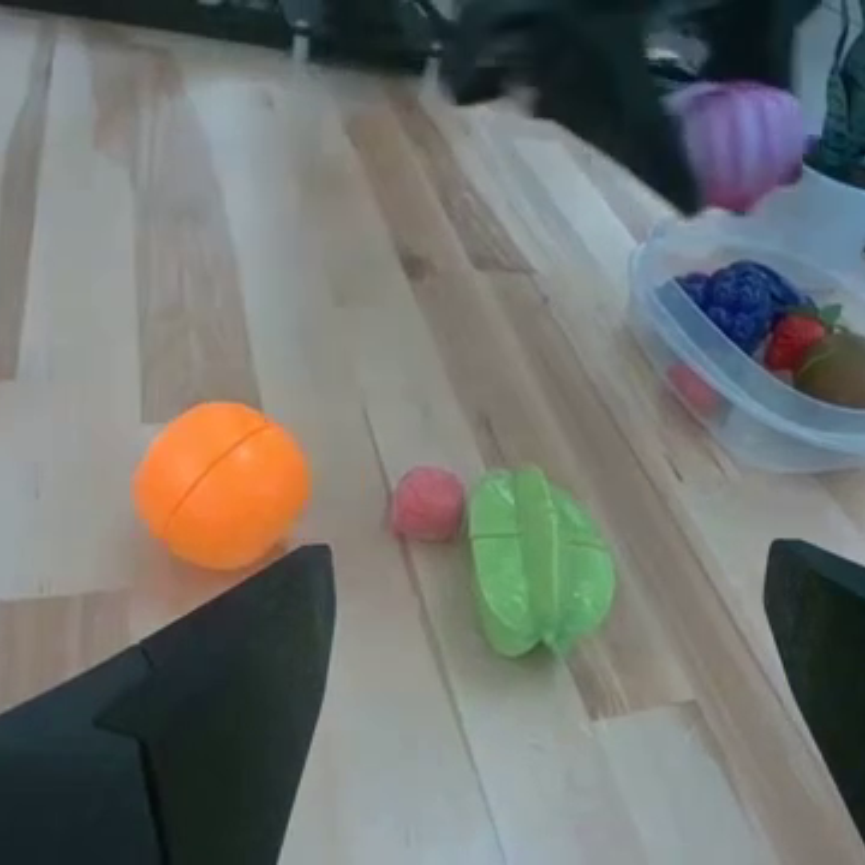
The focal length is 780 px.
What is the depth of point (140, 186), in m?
0.412
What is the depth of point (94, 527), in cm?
26.0
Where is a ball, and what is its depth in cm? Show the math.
Pixel: (222, 476)
Endpoints: (165, 427), (279, 541)
Apparent span = √((279 - 165)² + (541 - 427)²) = 161 px
Real span ≈ 5.0 cm
Distance from the camera = focal length × real span / apparent span = 780 × 5.0 / 161 = 24.2 cm
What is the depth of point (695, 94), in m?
0.283
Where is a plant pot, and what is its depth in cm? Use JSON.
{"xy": [820, 217], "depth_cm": 50.4}
